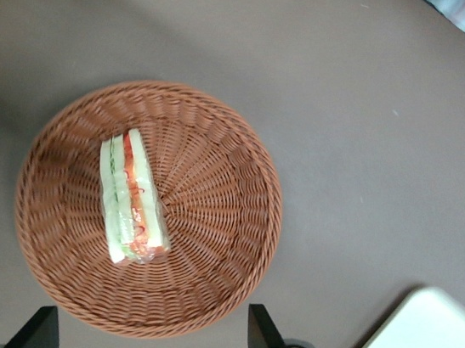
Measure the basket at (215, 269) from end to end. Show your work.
Physical size ~ 29.3 cm
Endpoints: (28, 153), (267, 265)
Apparent size = sqrt((267 - 28)**2 + (265 - 153)**2) = 264 px
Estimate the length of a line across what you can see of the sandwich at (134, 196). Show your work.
Physical size ~ 5.4 cm
Endpoints: (102, 203), (157, 192)
Apparent size = sqrt((157 - 102)**2 + (203 - 192)**2) = 56 px
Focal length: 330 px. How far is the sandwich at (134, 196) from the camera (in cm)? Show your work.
Distance = focal length * physical size / apparent size = 330 * 5.4 / 56 = 31.8 cm
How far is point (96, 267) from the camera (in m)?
0.417
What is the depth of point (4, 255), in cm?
41.0
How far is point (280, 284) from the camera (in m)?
0.443
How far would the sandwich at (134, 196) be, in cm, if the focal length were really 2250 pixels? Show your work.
Distance = focal length * physical size / apparent size = 2250 * 5.4 / 56 = 217.0 cm
